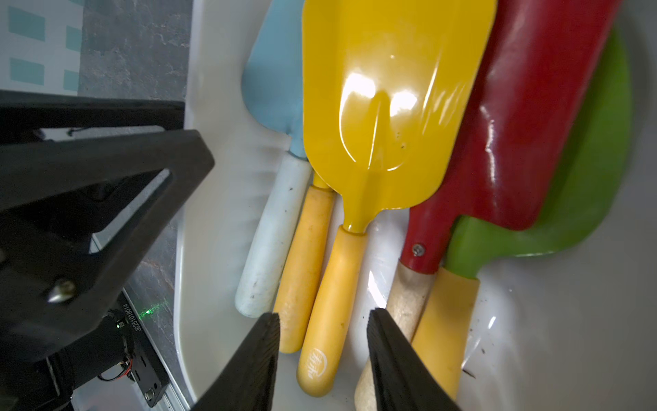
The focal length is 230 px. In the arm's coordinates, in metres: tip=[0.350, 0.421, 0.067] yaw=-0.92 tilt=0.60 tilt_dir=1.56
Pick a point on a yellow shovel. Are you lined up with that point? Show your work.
Yellow shovel: at (384, 89)
Spot straight below the gripper: (361, 287)
Gap right in the picture ≈ 0.017 m
Gap up in the picture ≈ 0.092 m
Picture right, in the arm's axes = (cos(yaw), sin(yaw)) = (cos(-0.92), sin(-0.92)) = (0.606, -0.796)
Picture up, in the arm's axes = (-sin(yaw), cos(yaw)) = (0.796, 0.606)
Move = gap right * picture right + gap up * picture up = 0.017 * (0.606, -0.796) + 0.092 * (0.796, 0.606) = (0.084, 0.042) m
Target = tip + move = (0.350, 0.421) + (0.084, 0.042) = (0.434, 0.463) m
Length of the move = sqrt(0.084^2 + 0.042^2) = 0.094 m
Lined up (within 0.02 m)? 0.094 >= 0.02, so no
